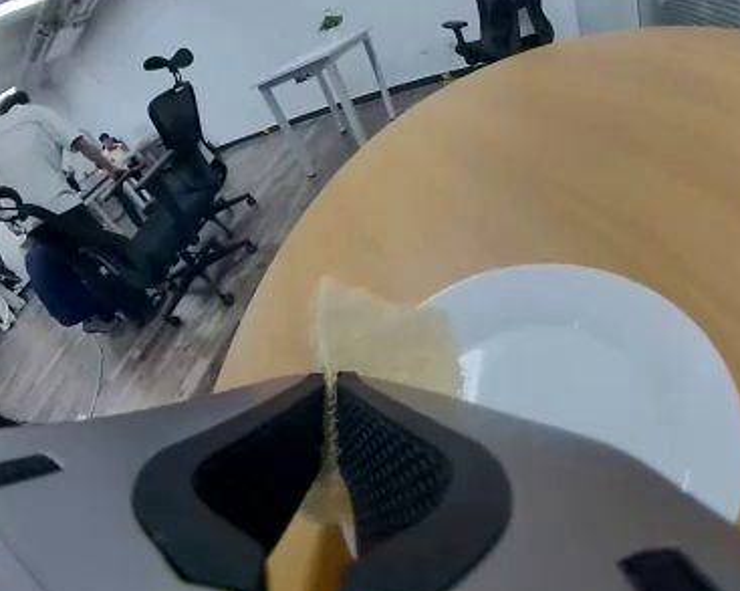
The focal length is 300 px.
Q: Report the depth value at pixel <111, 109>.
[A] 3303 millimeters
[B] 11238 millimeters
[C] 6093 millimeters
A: A
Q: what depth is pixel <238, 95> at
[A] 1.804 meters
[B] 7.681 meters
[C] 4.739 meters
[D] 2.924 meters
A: D
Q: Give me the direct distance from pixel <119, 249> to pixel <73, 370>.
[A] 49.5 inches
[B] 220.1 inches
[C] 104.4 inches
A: A
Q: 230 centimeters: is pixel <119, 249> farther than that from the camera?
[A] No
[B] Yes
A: A
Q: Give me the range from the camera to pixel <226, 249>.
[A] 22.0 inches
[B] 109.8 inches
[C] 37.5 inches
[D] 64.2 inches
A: D
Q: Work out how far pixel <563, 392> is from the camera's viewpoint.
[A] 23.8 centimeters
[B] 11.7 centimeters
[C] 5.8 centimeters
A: B
